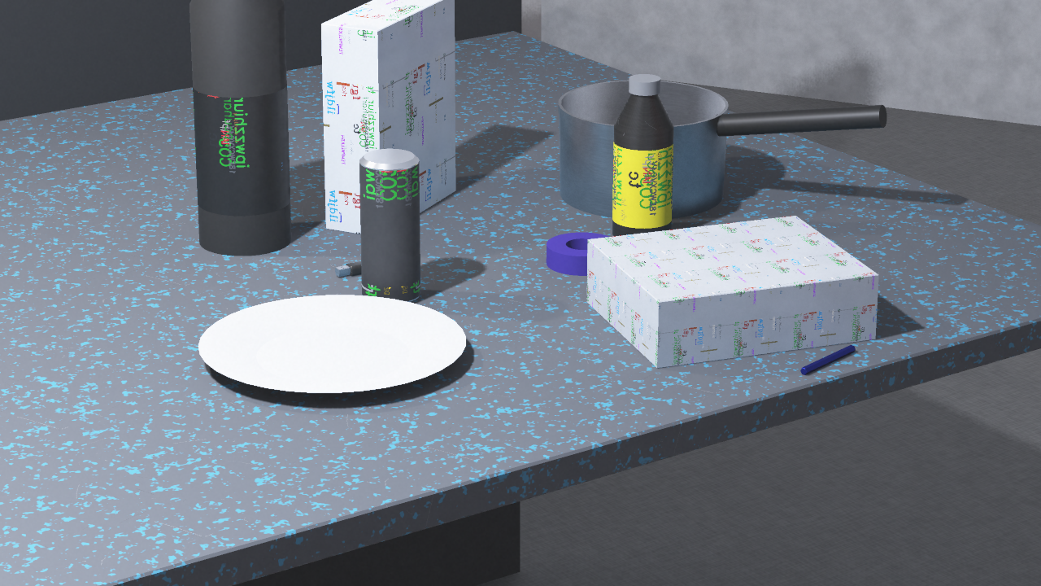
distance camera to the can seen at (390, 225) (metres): 2.31
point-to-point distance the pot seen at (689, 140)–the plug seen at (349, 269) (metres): 0.37
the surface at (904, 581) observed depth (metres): 3.50
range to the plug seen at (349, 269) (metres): 2.41
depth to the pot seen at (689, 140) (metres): 2.55
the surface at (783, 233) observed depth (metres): 2.35
